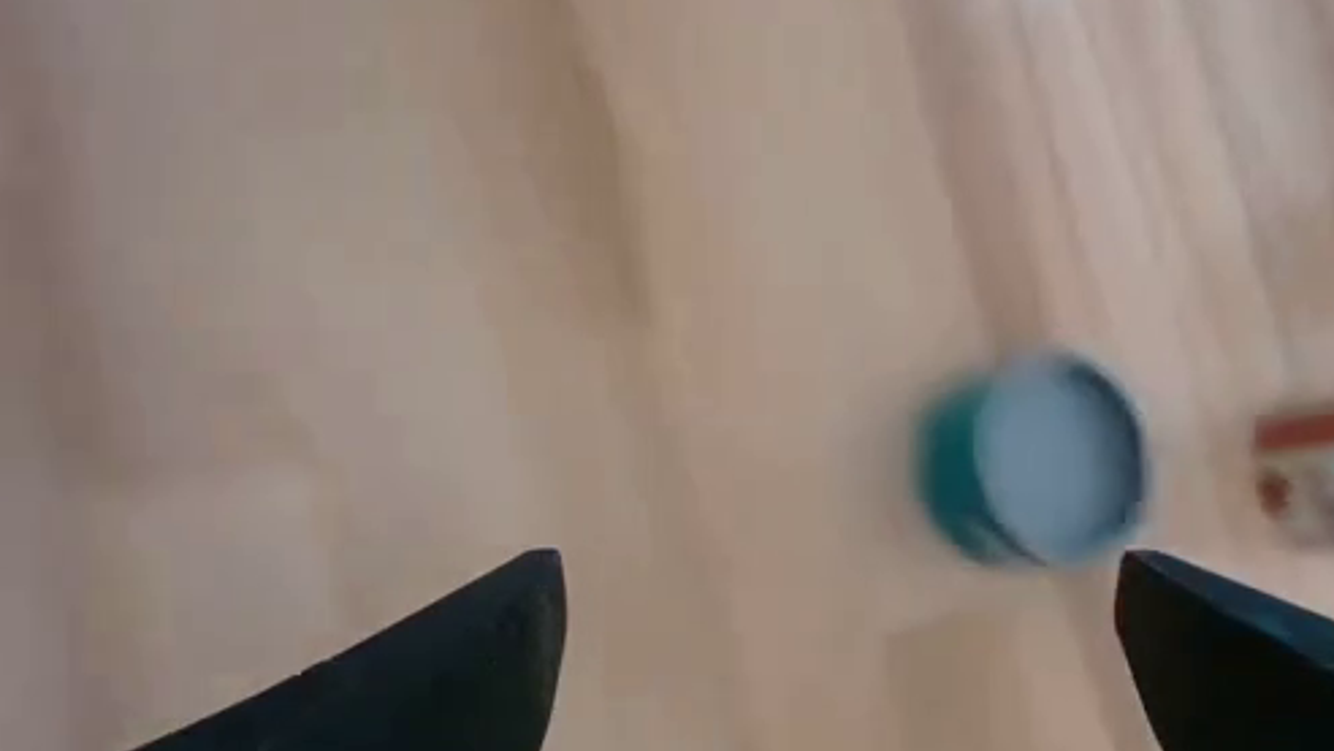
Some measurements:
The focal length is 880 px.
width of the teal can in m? 0.068 meters
